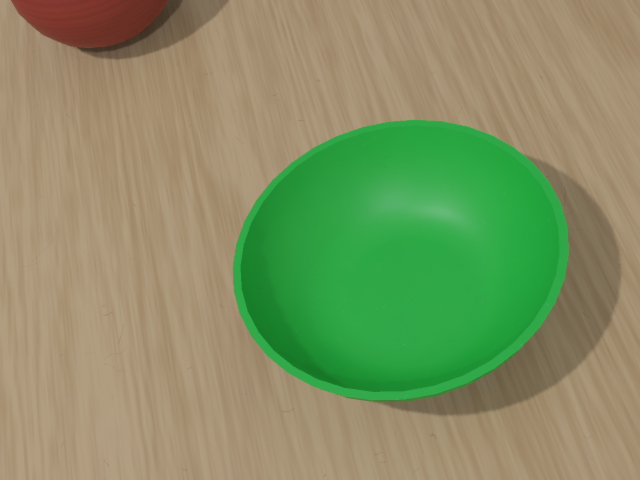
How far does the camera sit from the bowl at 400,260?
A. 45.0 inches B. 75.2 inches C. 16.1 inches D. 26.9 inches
C

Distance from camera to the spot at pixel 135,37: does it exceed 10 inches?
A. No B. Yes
B

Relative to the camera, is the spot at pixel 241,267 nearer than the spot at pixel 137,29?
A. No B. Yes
B

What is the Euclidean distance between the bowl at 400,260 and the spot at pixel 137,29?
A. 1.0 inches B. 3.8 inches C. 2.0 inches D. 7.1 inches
D

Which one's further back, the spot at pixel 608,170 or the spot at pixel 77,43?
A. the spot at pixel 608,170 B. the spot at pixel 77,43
B

